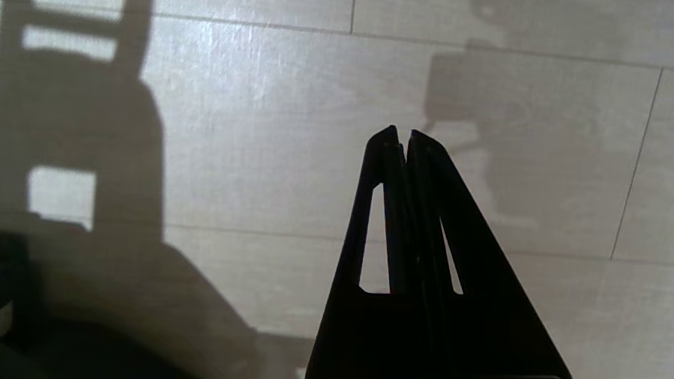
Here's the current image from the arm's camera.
the spot at (x=496, y=150) distance from lens ... 44.0cm
the spot at (x=274, y=151) depth estimate ... 45.2cm
Distance (the spot at (x=455, y=65), the spot at (x=496, y=150)) ... 8.8cm
depth to the spot at (x=606, y=51) ... 40.6cm
the spot at (x=455, y=65) vs the spot at (x=199, y=276) closest ... the spot at (x=455, y=65)
the spot at (x=97, y=210) range from camera ... 48.0cm
the spot at (x=313, y=123) camera depth ... 44.1cm
distance the spot at (x=606, y=51) to the spot at (x=274, y=151) ... 31.3cm
